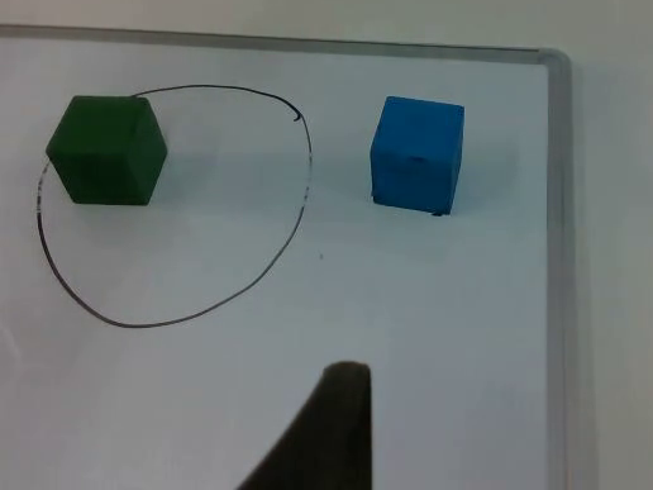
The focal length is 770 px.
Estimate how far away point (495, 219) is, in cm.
47.7
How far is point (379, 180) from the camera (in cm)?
46.8
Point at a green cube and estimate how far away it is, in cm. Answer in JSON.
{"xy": [108, 151], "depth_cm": 45.4}
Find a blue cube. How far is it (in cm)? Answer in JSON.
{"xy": [418, 153], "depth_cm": 44.6}
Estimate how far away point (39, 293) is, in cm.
45.1
